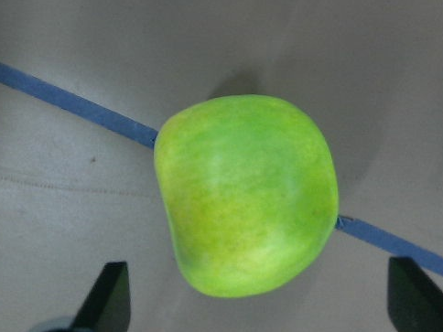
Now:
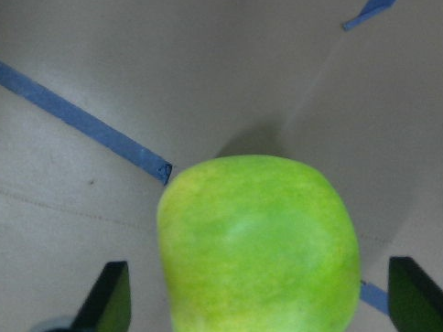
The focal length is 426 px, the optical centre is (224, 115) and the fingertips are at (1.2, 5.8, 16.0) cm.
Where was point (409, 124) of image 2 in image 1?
[371, 68]
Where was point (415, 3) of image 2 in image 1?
out of view
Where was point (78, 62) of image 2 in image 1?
[65, 52]
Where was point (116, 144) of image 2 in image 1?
[111, 123]
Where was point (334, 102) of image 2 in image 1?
[301, 56]
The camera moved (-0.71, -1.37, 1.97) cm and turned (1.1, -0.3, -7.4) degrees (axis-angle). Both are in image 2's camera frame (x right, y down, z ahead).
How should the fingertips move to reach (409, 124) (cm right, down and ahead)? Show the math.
In image 1: (371, 68)
Lens distortion: small
Without the rotation = (371, 68) rotated by (-1.1, 0.3, 7.4) degrees = (378, 96)
Shift in x = 378 - 409 = -31 px
Pixels from centre = 378 - 224 = 154 px
Depth = (focal length · move right - pixels from centre · move ahead) / shift = (426 · (-0.71) - 154 · 1.97) / (-31) = (-302.46 - 303.38) / (-31) = -605.84 / (-31) = 19.5 cm
Right of the camera = (x - centre x) · depth / focal length = (409 - 224) · 19.5 / 426 = 8.5 cm
Down from the camera = (y - centre y) · depth / focal length = (124 - 115) · 19.5 / 426 = 0.4 cm
Offset = (right, down, depth) - fingertips = (8.5, 0.4, 19.5) - (1.2, 5.8, 16.0) = (7.3, -5.4, 3.5) cm
Between the fingers? no
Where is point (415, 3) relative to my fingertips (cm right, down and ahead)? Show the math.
In image 1: out of view, so can't triangulate
Depth ≈ 18.4 cm
Right of the camera = (x - centre x) · depth / focal length = (415 - 224) · 18.4 / 426 = 8.2 cm
Down from the camera = (y - centre y) · depth / focal length = (3 - 115) · 18.4 / 426 = -4.8 cm
Offset = (right, down, depth) - fingertips = (8.2, -4.8, 18.4) - (1.2, 5.8, 16.0) = (7.0, -10.6, 2.4) cm
Between the fingers? no
